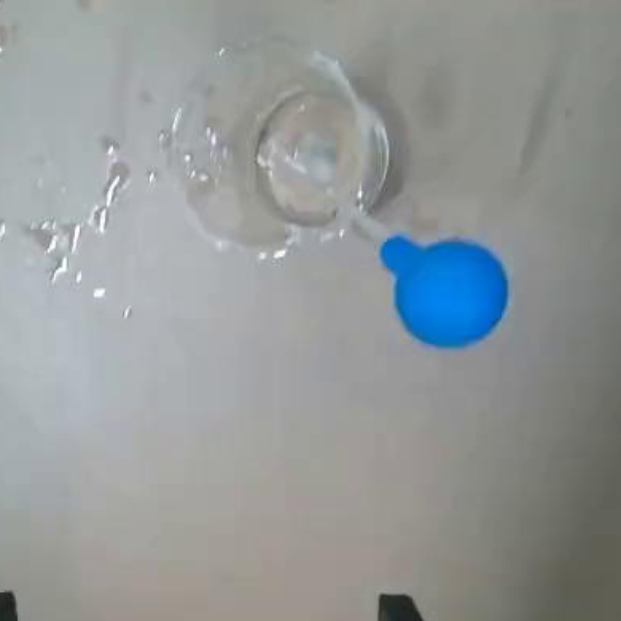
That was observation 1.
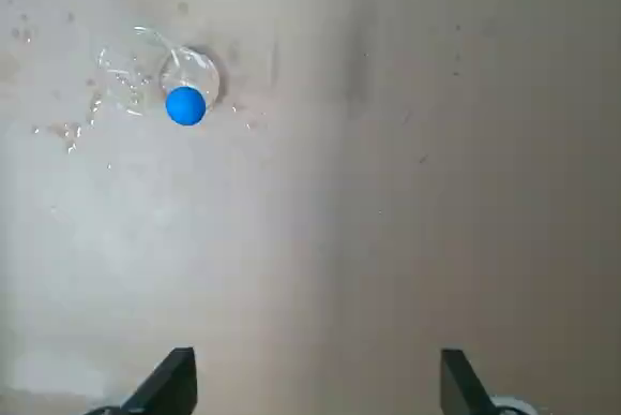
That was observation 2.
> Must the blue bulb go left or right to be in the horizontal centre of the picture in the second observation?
right
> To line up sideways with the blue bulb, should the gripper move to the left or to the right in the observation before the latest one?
right
